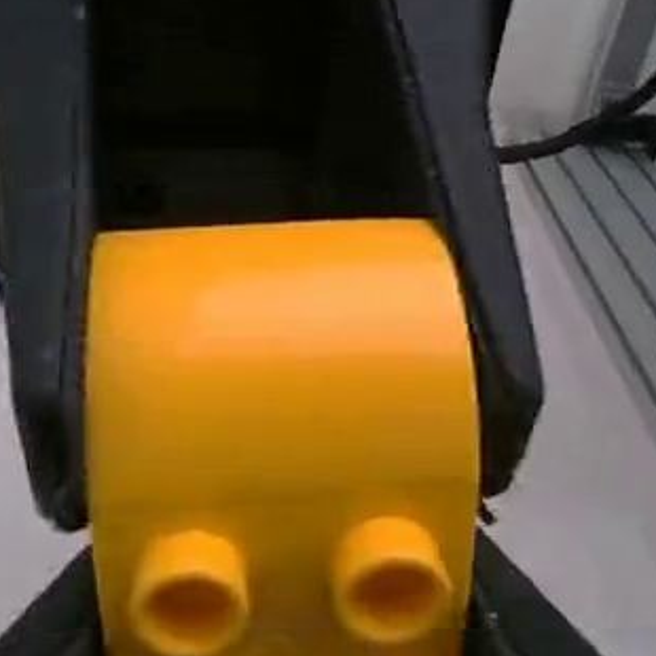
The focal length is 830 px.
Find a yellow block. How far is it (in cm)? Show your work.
Position in the image: (278, 384)
Endpoints: (89, 492), (477, 492)
Span in pixels = 477 - 89 = 388 px
True span ≈ 3.1 cm
Distance from the camera = focal length × true span / span in pixels = 830 × 3.1 / 388 = 6.6 cm
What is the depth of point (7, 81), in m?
0.076
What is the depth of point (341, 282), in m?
0.069
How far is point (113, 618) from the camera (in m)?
0.068
